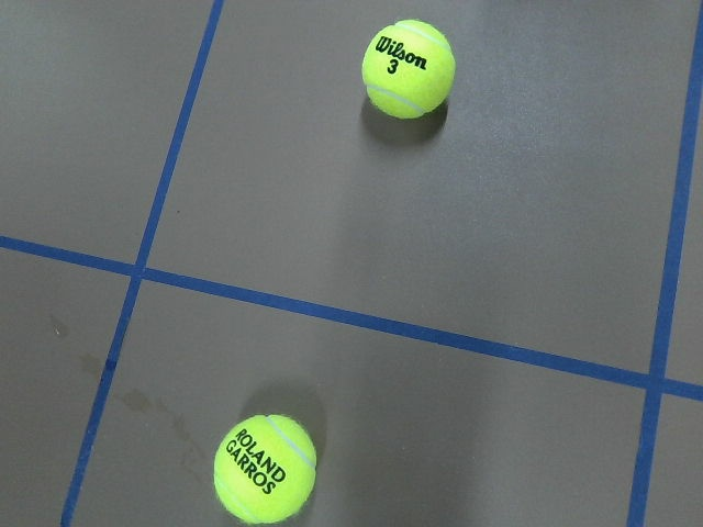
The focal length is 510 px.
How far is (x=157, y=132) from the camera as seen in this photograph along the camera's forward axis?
0.451 metres

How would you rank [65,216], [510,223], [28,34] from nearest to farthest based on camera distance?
[510,223] → [65,216] → [28,34]

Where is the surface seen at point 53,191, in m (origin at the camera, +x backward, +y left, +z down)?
(-0.459, 0.271, -0.064)

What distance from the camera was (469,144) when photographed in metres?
0.398

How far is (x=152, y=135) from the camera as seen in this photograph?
0.451m

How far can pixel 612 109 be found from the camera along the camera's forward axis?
0.383 metres

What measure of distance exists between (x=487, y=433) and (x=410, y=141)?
0.229 meters

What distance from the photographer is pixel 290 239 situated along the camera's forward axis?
41.0 cm

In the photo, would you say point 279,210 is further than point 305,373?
Yes

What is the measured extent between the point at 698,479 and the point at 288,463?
10.57 inches

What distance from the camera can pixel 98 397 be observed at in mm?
415

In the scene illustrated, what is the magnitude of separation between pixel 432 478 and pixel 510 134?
26.4 cm

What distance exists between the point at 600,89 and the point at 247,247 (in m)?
0.302

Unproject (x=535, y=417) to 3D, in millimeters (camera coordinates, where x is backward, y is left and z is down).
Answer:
(-355, -129, 109)

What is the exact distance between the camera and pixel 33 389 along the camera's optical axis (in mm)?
427

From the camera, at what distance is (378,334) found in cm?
38.4

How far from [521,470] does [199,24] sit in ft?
1.502

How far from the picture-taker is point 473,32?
0.414 meters

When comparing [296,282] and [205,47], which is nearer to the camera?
[296,282]

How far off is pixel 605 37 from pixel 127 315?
0.445 m

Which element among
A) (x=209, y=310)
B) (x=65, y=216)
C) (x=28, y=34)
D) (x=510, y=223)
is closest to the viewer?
(x=510, y=223)

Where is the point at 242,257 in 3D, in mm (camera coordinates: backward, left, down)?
(-415, 90, -3)
